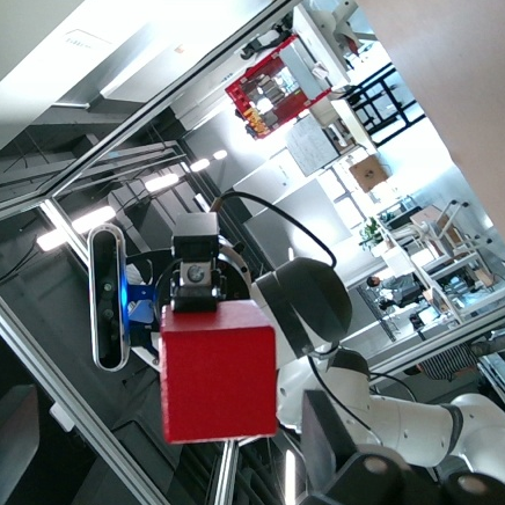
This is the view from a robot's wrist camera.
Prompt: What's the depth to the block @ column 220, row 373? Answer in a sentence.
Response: The image puts the block @ column 220, row 373 at a depth of 6.8 in.

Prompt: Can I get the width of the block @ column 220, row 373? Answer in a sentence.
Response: The width of the block @ column 220, row 373 is 1.8 in.

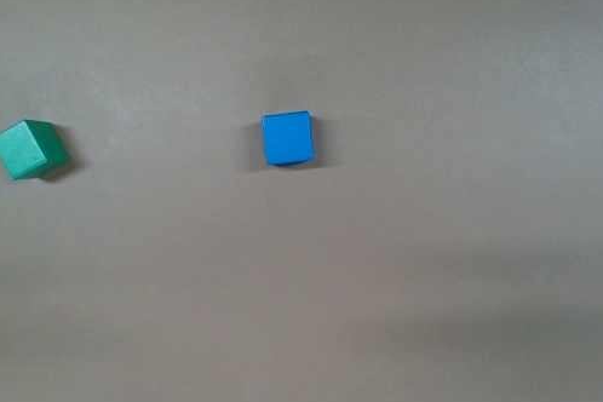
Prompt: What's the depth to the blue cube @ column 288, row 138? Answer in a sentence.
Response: The image puts the blue cube @ column 288, row 138 at a depth of 18.9 in.

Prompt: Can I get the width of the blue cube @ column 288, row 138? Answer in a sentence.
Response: The width of the blue cube @ column 288, row 138 is 2.0 in.

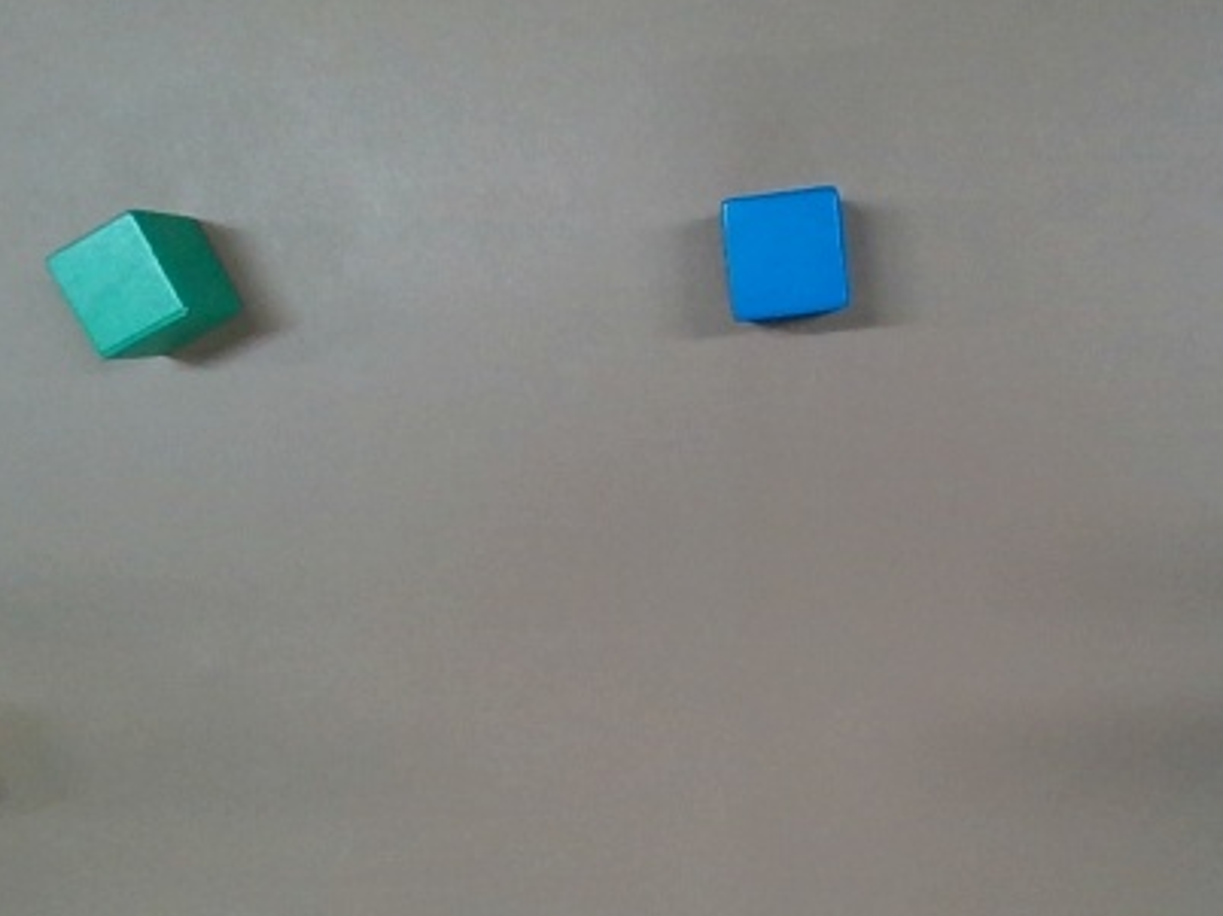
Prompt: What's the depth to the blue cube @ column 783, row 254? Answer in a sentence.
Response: The image puts the blue cube @ column 783, row 254 at a depth of 19.1 in.

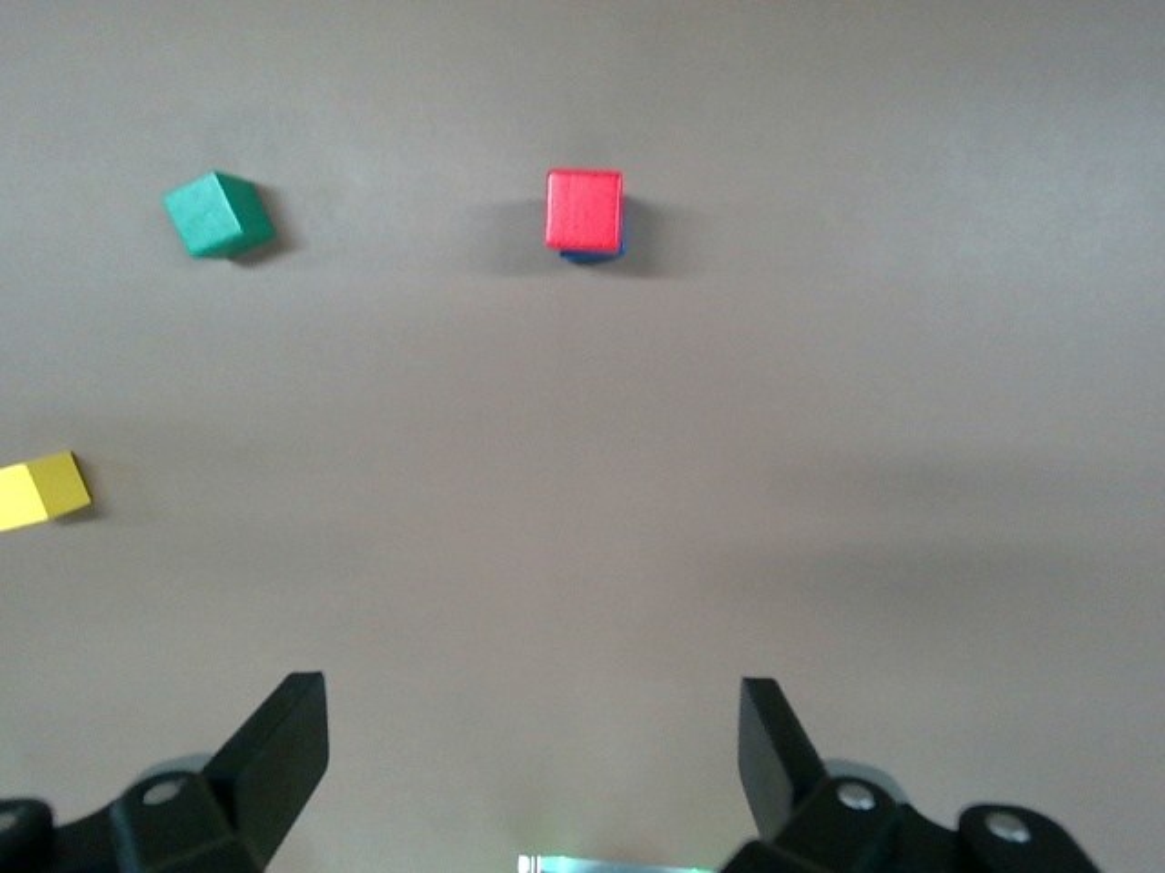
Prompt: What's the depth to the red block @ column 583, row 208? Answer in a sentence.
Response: The image puts the red block @ column 583, row 208 at a depth of 18.0 in.

